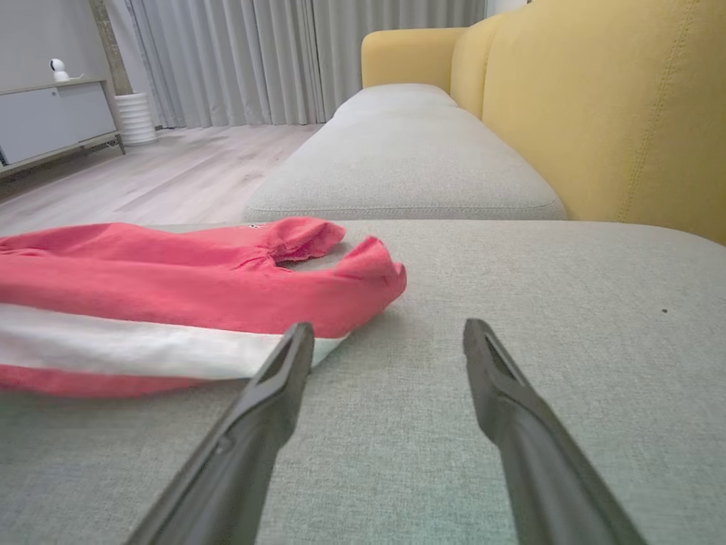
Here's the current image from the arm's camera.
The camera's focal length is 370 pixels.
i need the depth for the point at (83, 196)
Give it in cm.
196.7 centimetres
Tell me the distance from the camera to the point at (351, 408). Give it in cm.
19.1 centimetres
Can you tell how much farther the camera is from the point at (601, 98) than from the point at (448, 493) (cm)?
41.2 centimetres
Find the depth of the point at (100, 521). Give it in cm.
15.3 centimetres
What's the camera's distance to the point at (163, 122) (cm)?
383.4 centimetres
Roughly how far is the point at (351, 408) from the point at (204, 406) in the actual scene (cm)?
7.9 centimetres
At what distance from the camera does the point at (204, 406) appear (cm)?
19.9 centimetres
